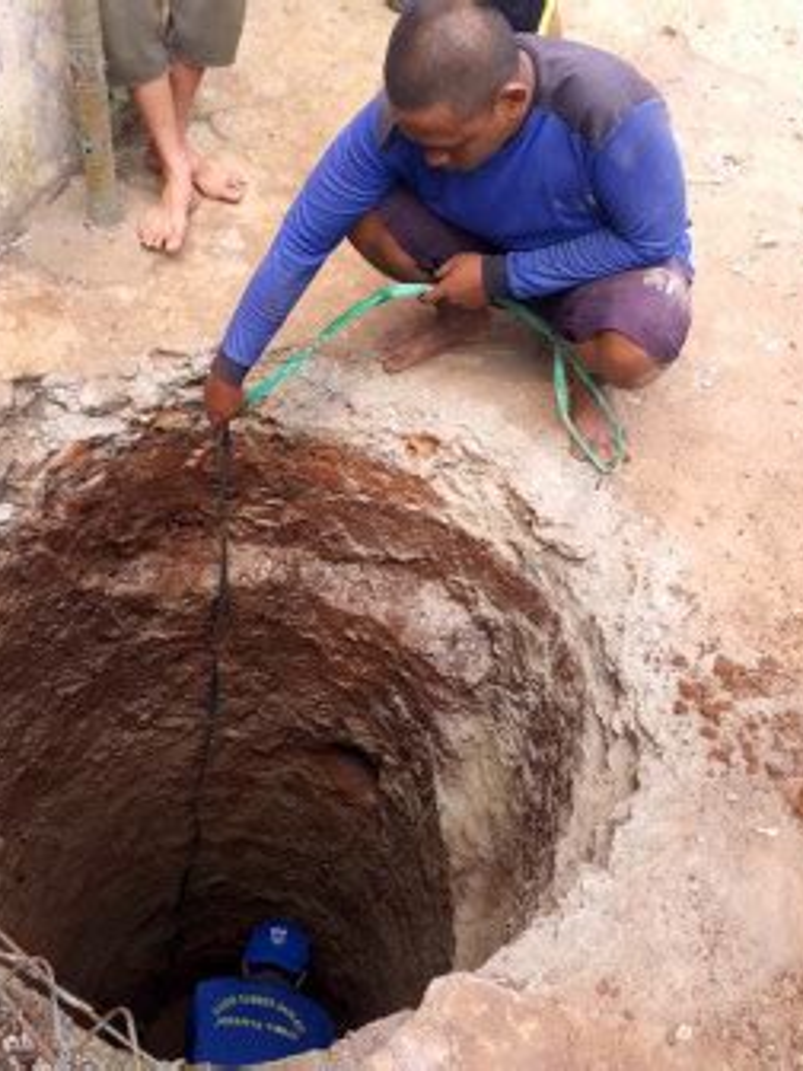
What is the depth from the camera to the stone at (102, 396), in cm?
325.6
